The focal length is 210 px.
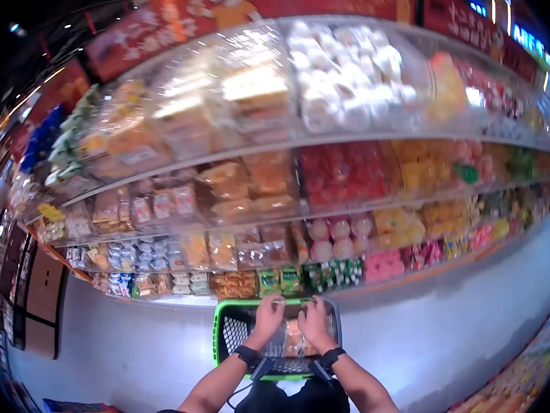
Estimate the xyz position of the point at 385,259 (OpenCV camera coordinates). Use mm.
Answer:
(525, 248, 883)

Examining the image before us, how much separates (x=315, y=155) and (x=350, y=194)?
152 mm

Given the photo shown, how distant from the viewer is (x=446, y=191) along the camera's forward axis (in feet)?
1.686

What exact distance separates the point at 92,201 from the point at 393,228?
117.0cm

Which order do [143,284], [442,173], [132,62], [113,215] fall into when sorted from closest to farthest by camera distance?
[132,62] → [442,173] → [113,215] → [143,284]

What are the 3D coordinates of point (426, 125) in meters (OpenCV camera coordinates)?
(0.327, -0.176, 0.343)

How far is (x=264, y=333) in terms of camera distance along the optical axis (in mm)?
435

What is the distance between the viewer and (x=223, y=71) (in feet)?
0.938

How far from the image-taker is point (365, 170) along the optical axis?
21.45 inches

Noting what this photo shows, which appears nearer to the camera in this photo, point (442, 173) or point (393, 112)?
point (393, 112)

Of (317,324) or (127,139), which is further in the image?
(317,324)

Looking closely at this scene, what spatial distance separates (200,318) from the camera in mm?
1283

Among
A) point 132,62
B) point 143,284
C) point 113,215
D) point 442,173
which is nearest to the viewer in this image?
point 132,62

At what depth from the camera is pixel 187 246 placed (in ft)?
2.480

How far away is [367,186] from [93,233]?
0.937m

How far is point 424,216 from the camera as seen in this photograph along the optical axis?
733 mm

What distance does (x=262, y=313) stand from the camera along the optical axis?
490 millimetres

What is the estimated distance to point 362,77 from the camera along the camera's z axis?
33.2 centimetres

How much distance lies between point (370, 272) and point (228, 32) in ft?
3.405

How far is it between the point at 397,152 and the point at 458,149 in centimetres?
26.2

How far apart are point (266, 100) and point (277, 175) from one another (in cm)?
28.5

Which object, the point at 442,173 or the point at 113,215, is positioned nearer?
the point at 442,173

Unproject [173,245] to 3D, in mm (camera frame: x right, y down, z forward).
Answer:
(-430, 165, 817)
